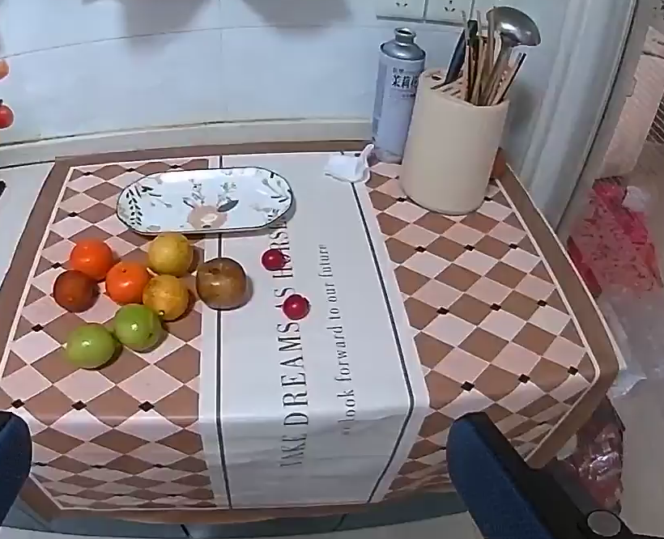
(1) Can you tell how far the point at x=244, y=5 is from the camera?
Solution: ~73.5 cm
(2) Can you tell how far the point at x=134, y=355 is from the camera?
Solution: ~57.4 cm
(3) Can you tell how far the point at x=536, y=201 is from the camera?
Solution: ~95.7 cm
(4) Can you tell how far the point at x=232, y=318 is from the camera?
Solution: ~63.2 cm
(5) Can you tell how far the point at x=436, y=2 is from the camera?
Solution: ~77.6 cm
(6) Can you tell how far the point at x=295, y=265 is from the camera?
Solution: ~71.0 cm
